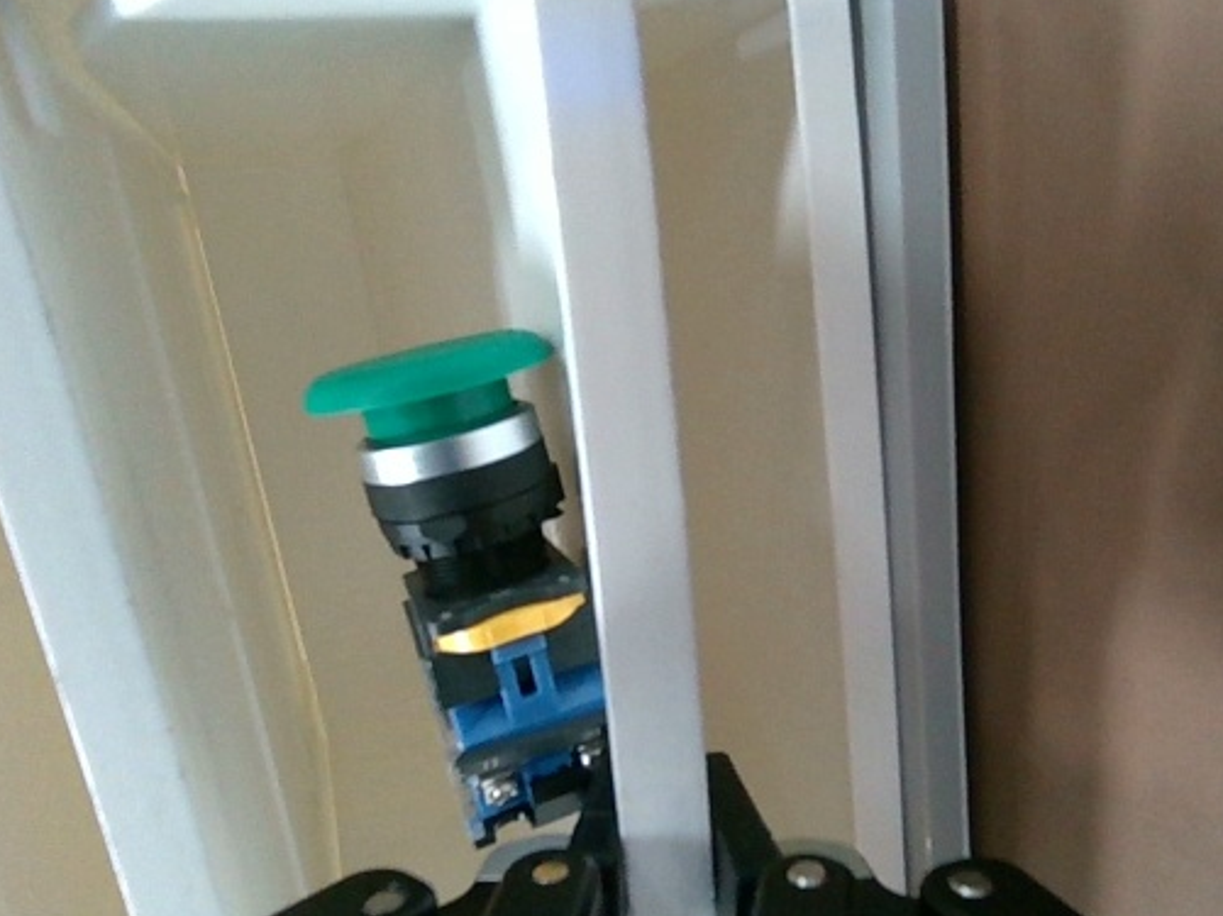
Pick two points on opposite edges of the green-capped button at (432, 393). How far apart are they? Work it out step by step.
True size ~ 1.3 cm
Endpoints: (421, 349), (443, 436)
Apparent size = sqrt((443 - 421)**2 + (436 - 349)**2) = 90 px
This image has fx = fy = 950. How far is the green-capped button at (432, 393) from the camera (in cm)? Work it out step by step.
Depth = focal length * true size / apparent size = 950 * 1.3 / 90 = 13.7 cm
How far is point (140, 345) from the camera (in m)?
0.172
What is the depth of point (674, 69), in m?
0.206
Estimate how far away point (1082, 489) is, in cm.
16.9
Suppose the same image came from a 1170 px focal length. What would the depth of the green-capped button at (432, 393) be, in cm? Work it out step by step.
Depth = focal length * true size / apparent size = 1170 * 1.3 / 90 = 16.9 cm
